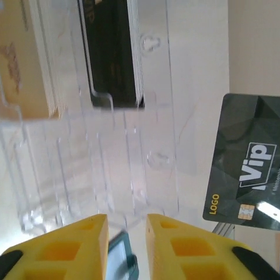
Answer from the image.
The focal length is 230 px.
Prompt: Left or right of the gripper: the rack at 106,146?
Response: left

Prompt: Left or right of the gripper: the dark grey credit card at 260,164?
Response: right

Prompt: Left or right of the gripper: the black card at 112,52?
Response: left

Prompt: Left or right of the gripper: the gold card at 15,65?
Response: left

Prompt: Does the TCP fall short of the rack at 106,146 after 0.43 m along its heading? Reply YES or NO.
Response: NO

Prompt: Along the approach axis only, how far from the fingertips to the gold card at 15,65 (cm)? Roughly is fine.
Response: about 10 cm

